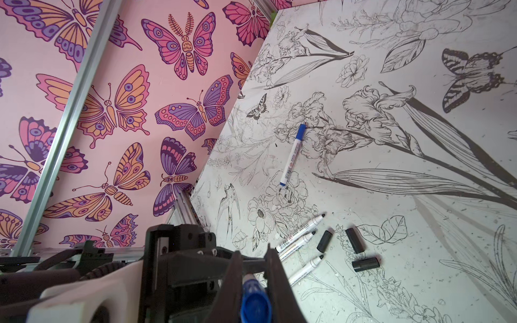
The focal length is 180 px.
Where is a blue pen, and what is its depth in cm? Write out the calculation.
Position in the image: (297, 144)
Edges: (282, 185), (304, 124)
Apparent size = sqrt((304 - 282)**2 + (185 - 124)**2) = 65 px
Real size ~ 13.8 cm
Distance from the camera = focal length * real size / apparent size = 180 * 13.8 / 65 = 38.2 cm
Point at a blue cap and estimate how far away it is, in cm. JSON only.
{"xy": [302, 126], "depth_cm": 40.8}
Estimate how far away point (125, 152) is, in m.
0.593
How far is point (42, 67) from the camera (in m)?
0.431
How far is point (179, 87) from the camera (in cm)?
60.1
